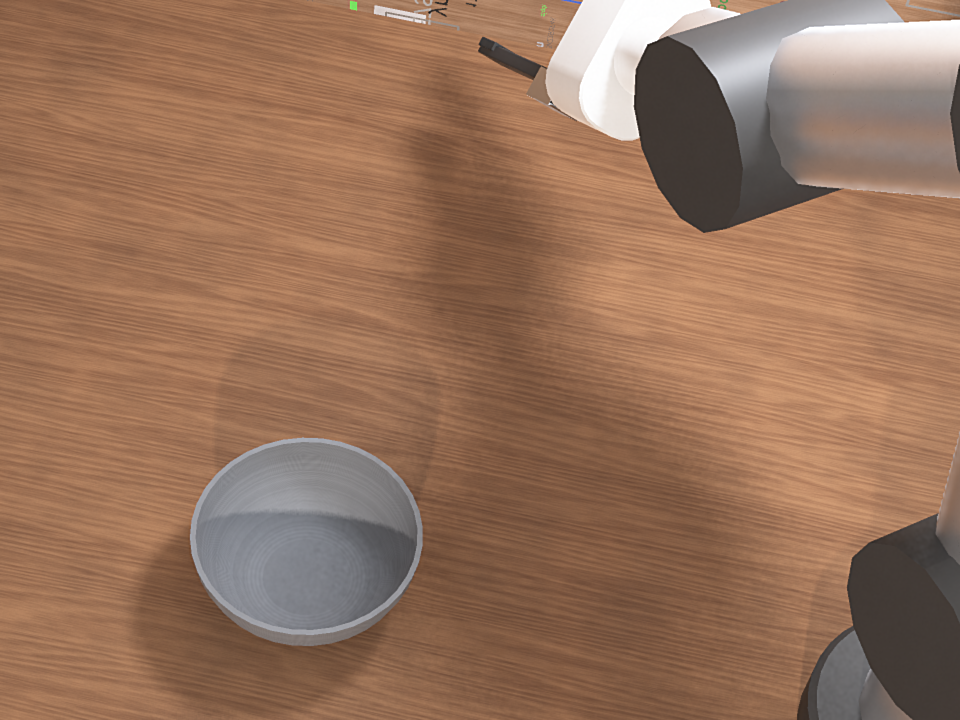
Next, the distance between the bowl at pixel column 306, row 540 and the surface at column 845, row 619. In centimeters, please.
around 31.5 cm

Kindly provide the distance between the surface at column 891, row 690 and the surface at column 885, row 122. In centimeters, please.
around 29.4 cm

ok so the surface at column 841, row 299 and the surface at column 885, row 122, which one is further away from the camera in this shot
the surface at column 841, row 299

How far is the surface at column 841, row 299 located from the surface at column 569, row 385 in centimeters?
around 20.1 cm

